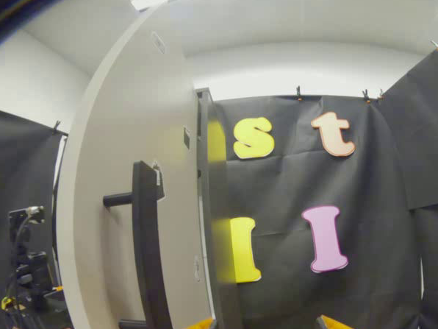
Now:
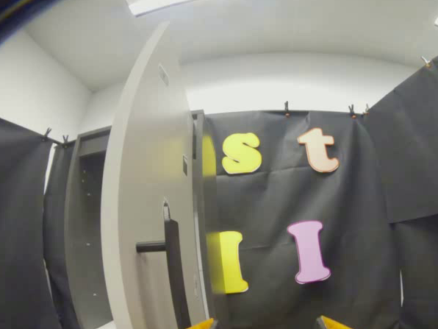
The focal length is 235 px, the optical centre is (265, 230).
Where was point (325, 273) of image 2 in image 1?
[343, 261]
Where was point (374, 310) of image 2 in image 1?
[393, 301]
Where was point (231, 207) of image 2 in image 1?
[243, 193]
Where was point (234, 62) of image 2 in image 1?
[244, 51]
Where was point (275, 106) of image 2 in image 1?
[287, 91]
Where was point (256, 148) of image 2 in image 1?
[269, 132]
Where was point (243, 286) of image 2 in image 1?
[256, 275]
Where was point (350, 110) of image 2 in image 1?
[364, 94]
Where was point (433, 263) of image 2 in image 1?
out of view
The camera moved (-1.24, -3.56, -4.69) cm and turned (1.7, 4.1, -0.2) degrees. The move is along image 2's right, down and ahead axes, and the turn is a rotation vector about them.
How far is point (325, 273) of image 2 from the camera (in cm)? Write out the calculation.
Match in image 1: (343, 261)
Lens distortion: too large to triangulate
Depth by eye ≈ 95.7 cm
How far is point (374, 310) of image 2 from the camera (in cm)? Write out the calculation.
Match in image 1: (393, 301)
Lens distortion: too large to triangulate
Depth by eye ≈ 96.0 cm
